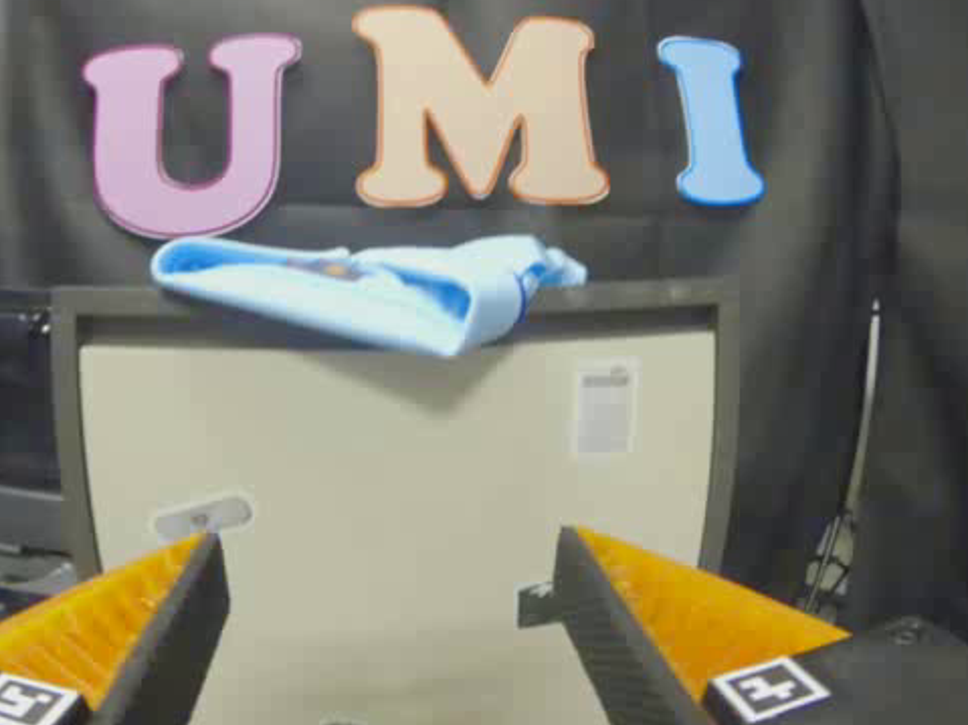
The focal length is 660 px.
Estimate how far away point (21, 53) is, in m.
0.77
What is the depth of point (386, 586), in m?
0.31
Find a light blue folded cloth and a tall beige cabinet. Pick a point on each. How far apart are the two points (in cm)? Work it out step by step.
Light blue folded cloth: pixel (370, 289), depth ≈ 31.4 cm
Tall beige cabinet: pixel (386, 524), depth ≈ 31.5 cm
Difference in the image plane ≈ 13.8 cm
Depth difference = 31.5 - 31.4 = 0.1 cm
Total distance = sqrt(difference in the image plane^2 + depth difference^2) = sqrt(13.8^2 + 0.1^2) = 13.8 cm
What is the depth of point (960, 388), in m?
0.79
